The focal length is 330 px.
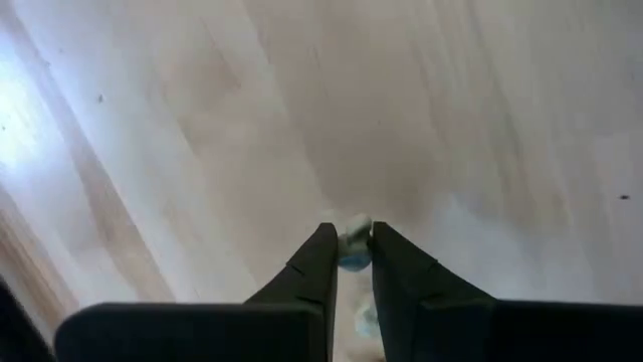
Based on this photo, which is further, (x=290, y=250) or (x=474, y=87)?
(x=290, y=250)

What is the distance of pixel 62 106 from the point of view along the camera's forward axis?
131 millimetres

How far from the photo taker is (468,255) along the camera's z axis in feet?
0.396

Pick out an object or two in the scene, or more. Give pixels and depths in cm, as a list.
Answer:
- pale trinket (353, 241): 9.7 cm

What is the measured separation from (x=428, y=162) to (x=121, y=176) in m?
0.124

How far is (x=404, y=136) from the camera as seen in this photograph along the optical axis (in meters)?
0.112

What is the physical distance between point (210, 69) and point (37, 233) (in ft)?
0.397

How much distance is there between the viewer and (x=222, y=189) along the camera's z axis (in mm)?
130

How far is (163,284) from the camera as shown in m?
0.149

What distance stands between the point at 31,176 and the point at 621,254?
0.237 metres

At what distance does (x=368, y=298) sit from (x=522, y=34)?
9.8 cm

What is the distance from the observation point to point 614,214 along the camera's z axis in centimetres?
10.8

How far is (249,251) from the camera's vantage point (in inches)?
5.36

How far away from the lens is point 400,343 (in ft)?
0.236

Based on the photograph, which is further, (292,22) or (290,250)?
(290,250)

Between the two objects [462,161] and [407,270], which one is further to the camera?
[462,161]

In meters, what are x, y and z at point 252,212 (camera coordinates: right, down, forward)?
(-0.028, 0.012, 0.130)

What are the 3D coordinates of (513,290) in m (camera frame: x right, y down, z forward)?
(0.072, 0.040, 0.121)
